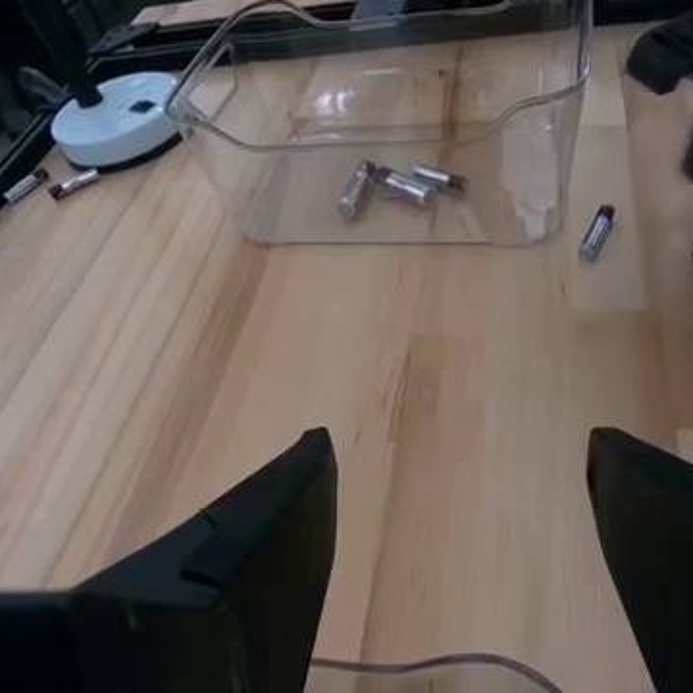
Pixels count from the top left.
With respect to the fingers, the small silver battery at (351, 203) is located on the left.
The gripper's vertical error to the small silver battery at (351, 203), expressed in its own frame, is one centimetre up.
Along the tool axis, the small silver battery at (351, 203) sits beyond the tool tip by thirty-one centimetres.
